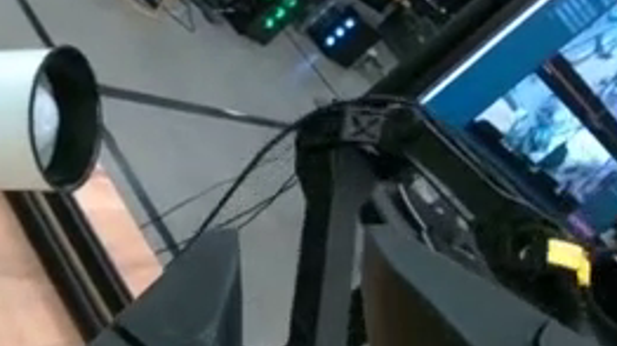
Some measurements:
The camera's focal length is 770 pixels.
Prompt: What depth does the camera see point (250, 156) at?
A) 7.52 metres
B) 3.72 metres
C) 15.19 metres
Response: B

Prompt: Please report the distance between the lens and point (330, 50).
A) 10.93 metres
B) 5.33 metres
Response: B

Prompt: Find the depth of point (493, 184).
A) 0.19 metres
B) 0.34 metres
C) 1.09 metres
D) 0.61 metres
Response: D

